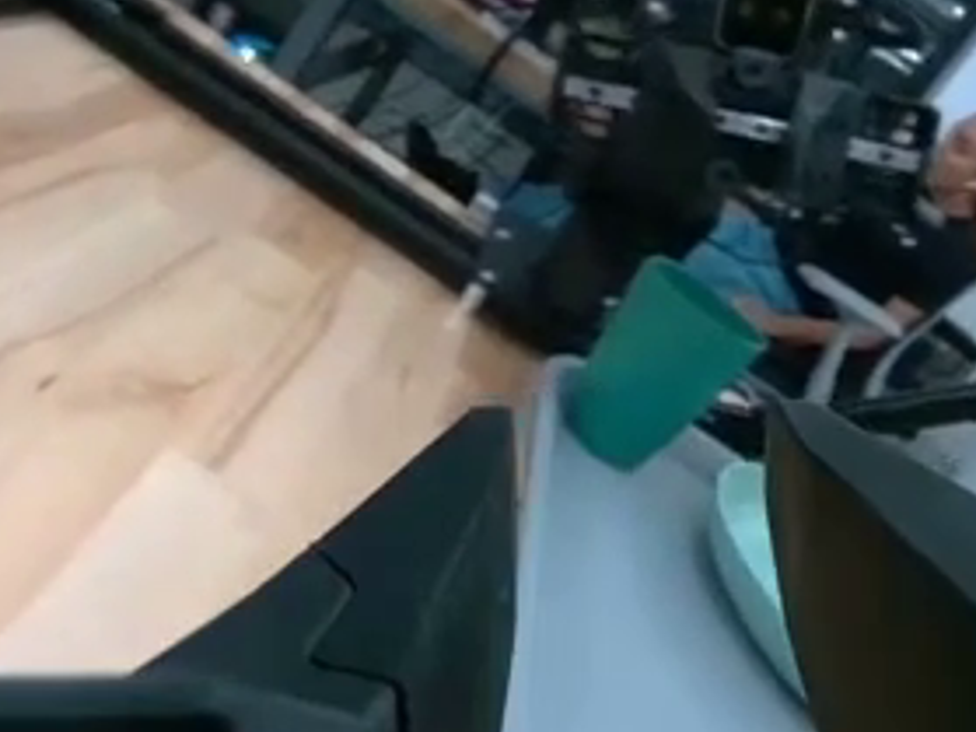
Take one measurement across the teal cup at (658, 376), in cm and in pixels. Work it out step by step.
Physical span ≈ 6.7 cm
Edge pixels: (605, 331), (701, 413)
Span in pixels = √((701 − 605)² + (413 − 331)²) = 126 px
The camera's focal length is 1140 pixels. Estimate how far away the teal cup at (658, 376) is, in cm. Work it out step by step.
Distance from the camera = focal length × physical span ÷ span in pixels = 1140 × 6.7 ÷ 126 = 60.6 cm
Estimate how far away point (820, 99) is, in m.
0.51
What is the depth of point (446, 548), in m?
0.07
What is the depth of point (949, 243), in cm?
244.2
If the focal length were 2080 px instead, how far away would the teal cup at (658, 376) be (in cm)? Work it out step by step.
Distance from the camera = focal length × physical span ÷ span in pixels = 2080 × 6.7 ÷ 126 = 110.6 cm
